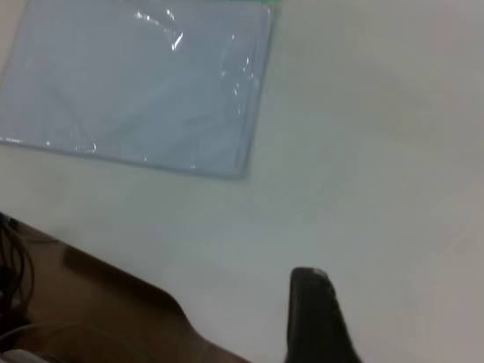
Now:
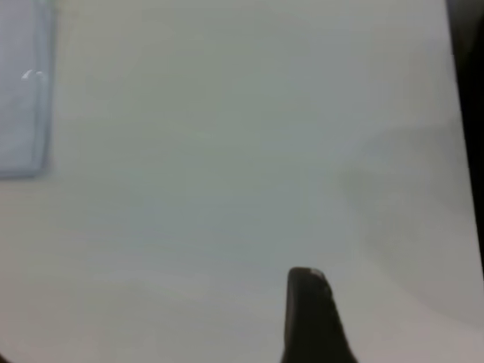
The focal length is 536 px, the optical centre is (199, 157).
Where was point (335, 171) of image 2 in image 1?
out of view
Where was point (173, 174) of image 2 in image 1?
[354, 202]
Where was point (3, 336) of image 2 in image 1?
[193, 309]
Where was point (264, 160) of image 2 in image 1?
[448, 207]
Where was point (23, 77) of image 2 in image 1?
[238, 81]
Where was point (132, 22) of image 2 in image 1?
[347, 35]
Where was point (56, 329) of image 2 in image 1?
[233, 315]
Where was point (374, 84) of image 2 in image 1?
out of view
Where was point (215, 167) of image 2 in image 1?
[396, 204]
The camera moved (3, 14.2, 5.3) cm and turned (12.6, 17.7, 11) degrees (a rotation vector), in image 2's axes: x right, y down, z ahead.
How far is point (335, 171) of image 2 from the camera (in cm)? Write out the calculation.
Match in image 1: out of view, so can't triangulate
Depth ≈ 54.2 cm
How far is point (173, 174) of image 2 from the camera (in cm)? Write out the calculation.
Match in image 1: (354, 202)
Lens distortion: small
With the camera's turn undone = (354, 202) rotated by (-12.6, -17.7, -11) degrees = (204, 305)
Parallax in y = 305 - 174 = 131 px
Pixels from centre = 305 - 157 = 148 px
Depth = (focal length * move down - pixels from centre * move ahead) / parallax = (536 * 14.2 - 148 * 5.3) / 131 = (7611.2 - 784.4) / 131 = 6826.8 / 131 = 52.1 cm
